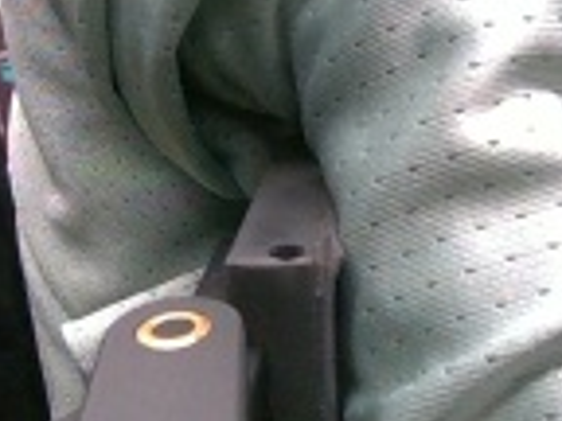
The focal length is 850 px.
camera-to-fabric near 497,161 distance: 8 cm
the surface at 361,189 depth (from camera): 8 cm
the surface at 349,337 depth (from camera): 8 cm
